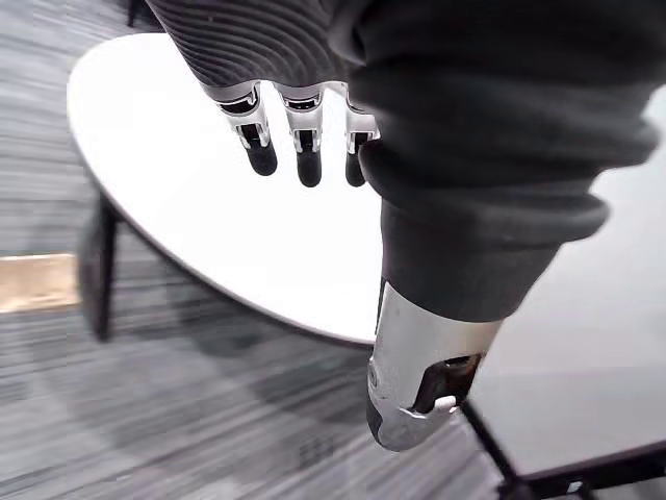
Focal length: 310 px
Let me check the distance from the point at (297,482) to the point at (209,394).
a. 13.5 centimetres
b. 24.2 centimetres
b
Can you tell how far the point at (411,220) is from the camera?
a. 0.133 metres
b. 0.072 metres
b
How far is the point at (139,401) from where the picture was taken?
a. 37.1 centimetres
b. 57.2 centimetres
b
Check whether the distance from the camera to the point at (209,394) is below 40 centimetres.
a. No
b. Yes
a
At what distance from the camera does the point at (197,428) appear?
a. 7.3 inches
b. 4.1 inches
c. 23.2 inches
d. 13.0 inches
c
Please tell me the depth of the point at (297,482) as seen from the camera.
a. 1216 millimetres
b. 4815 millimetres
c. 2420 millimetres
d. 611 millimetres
d
